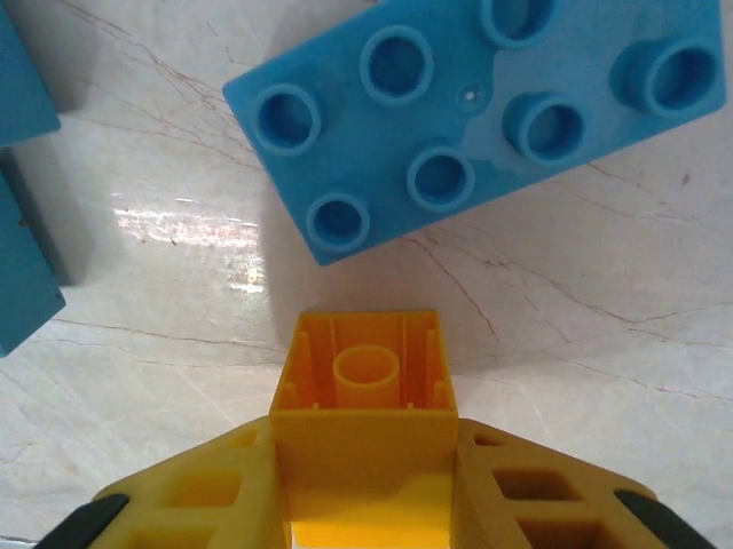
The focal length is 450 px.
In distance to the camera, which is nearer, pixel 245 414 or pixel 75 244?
pixel 75 244

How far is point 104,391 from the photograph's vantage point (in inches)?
4.59

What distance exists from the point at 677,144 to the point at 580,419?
6.9cm

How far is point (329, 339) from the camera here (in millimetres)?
99

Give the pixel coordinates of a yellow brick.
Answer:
[367, 390]

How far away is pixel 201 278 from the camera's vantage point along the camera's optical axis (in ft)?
0.33

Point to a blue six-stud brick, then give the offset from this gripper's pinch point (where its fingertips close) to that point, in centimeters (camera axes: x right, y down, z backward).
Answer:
(481,116), offset (1.5, -5.7, 3.1)

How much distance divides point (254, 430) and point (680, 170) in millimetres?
94

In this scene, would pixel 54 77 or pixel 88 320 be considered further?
pixel 88 320

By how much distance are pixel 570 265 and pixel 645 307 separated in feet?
0.07

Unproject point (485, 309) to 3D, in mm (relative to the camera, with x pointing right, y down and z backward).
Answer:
(27, 7, -100)

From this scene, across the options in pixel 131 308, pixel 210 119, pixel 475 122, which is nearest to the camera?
pixel 475 122

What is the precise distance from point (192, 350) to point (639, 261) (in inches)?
4.02

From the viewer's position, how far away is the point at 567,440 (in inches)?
4.66

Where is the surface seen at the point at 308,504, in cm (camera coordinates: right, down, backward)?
(-0.9, 3.9, -7.6)

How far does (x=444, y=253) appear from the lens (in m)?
0.09

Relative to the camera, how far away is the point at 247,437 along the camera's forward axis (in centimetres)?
8.2

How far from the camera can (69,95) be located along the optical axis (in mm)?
82

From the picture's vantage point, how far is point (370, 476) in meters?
0.08
